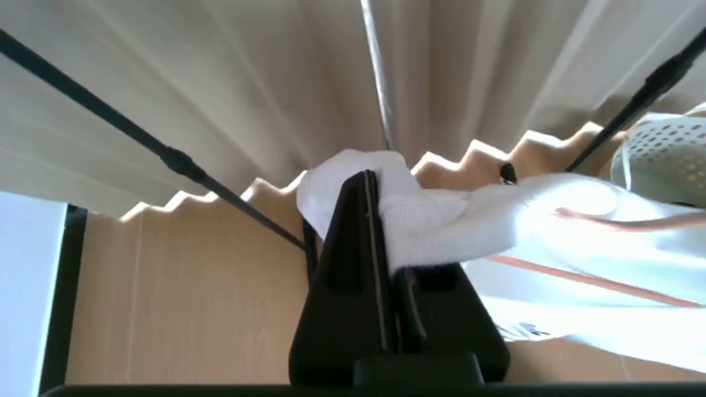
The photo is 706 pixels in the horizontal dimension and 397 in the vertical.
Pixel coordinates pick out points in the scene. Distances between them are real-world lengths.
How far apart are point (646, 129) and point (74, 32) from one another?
1363mm

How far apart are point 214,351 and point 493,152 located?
1.275 metres

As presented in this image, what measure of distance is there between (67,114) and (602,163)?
1.627 metres

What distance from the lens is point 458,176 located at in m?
1.366

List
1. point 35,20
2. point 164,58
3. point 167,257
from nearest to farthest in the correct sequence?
point 35,20 → point 164,58 → point 167,257

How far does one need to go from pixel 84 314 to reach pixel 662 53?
84.21 inches

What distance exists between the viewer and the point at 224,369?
127.1 cm

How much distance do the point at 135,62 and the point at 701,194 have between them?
63.76 inches

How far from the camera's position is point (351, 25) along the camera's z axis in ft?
2.273

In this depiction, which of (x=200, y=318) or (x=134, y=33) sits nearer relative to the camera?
(x=134, y=33)

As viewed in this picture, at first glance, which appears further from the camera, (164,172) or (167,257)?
(167,257)

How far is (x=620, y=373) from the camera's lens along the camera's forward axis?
42.06 inches

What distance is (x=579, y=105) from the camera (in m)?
1.117

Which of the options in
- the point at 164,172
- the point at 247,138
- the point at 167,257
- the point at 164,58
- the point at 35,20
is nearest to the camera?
the point at 35,20

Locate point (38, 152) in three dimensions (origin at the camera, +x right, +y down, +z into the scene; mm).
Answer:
(-882, -129, 1002)

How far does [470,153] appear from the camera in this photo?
138.8cm

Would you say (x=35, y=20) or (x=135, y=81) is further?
(x=135, y=81)

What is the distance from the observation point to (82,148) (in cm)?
100.8

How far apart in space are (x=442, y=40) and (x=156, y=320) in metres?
1.406

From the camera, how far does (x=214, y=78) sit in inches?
31.32

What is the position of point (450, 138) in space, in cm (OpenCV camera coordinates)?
(33.9, -20.3, 121.0)

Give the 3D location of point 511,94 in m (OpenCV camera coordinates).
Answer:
(0.458, -0.297, 1.015)

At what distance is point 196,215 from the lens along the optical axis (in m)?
1.530
